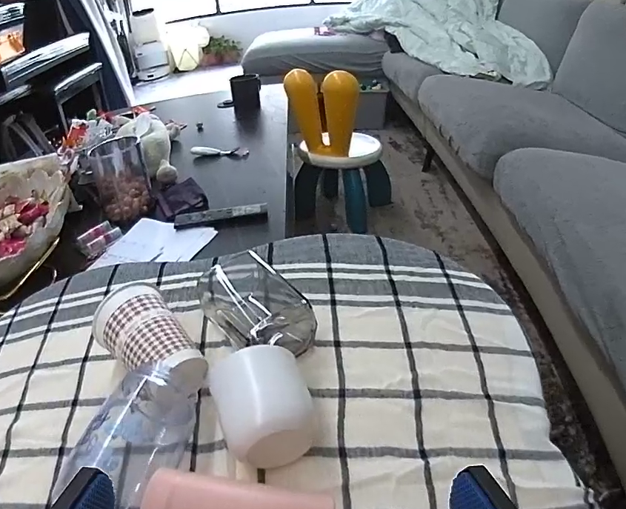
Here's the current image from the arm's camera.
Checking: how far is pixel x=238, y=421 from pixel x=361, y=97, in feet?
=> About 7.1 feet apart.
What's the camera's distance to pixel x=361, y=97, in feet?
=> I'd say 7.3 feet.
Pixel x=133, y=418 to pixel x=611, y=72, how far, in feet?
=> Somewhere around 5.7 feet.
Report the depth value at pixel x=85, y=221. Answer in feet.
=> Its depth is about 2.7 feet.
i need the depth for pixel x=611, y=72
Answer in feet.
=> Pixel x=611, y=72 sits about 4.2 feet away.
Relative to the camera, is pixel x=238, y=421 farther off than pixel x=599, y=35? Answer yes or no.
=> No.
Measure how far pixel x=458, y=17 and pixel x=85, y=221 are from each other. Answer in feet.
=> ~6.7 feet
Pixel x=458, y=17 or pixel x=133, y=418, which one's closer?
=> The nearer one is pixel x=133, y=418.
